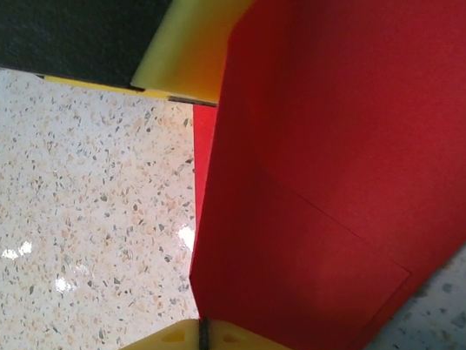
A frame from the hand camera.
please estimate depth for the red paper at <341, 191>
9.6cm.
to reach the red paper at <341, 191> do the jaws go right?
Yes.
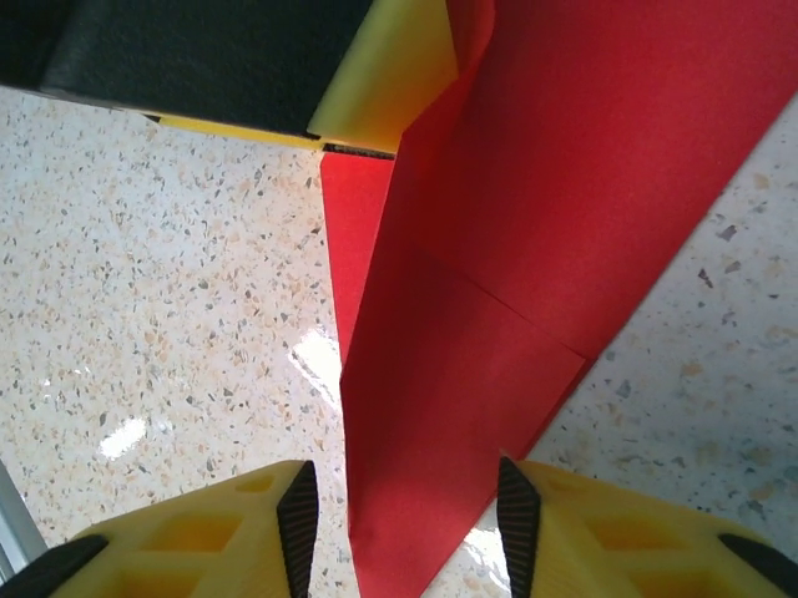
please estimate depth for the red paper at <557, 175>
11.6cm.
to reach the red paper at <557, 175> do the jaws go right?
Yes.
